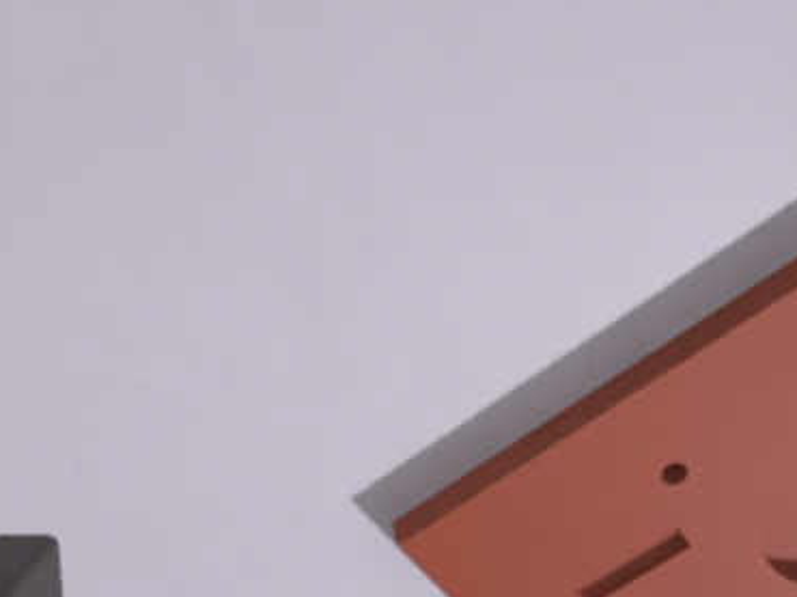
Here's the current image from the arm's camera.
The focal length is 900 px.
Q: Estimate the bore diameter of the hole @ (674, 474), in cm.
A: ~0.7 cm
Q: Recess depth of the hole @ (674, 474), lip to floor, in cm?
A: ~0.7 cm
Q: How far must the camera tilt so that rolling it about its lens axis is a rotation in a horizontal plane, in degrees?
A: ~24 deg
